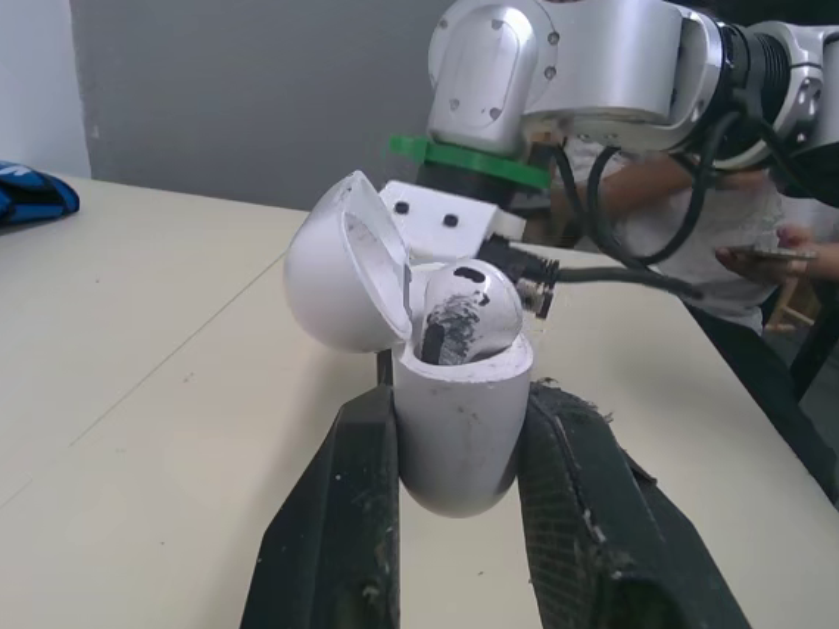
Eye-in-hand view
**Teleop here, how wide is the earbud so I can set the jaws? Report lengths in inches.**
0.5 inches.

